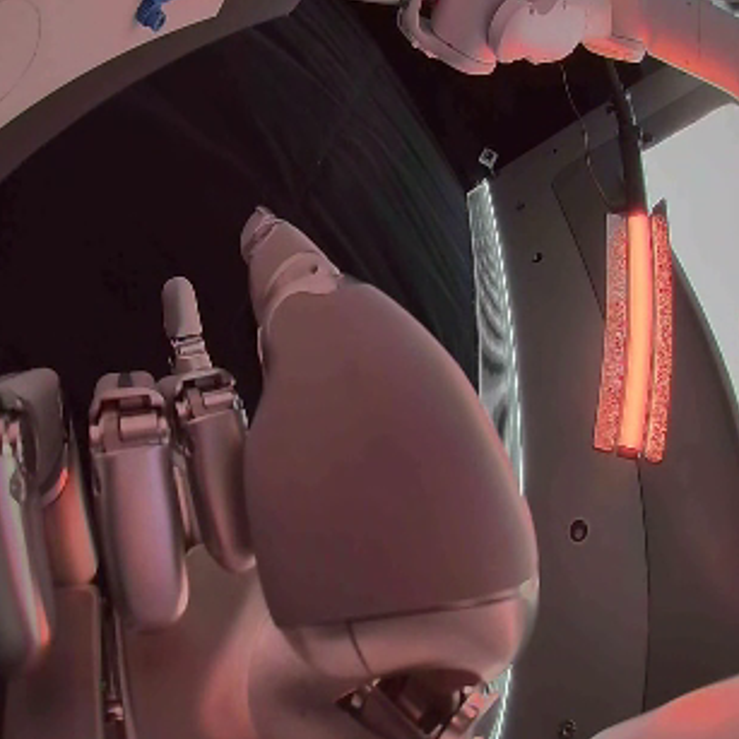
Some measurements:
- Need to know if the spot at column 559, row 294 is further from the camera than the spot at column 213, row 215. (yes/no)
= Yes.
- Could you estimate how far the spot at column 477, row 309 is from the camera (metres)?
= 2.17
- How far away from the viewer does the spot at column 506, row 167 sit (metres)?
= 2.85
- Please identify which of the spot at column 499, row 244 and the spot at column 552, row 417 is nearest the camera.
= spot at column 552, row 417
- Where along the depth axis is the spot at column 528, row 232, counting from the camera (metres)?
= 2.26
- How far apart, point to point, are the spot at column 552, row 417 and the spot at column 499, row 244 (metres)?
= 1.29
